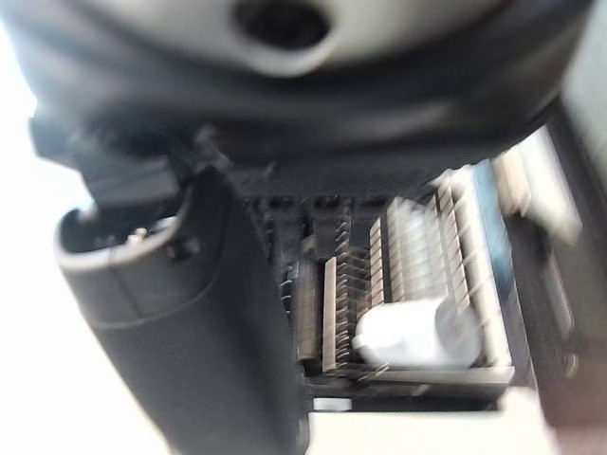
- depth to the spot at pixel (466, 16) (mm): 41
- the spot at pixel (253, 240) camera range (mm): 64
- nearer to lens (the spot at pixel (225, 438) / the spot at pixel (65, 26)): spot at pixel (65, 26)
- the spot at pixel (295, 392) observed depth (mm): 76
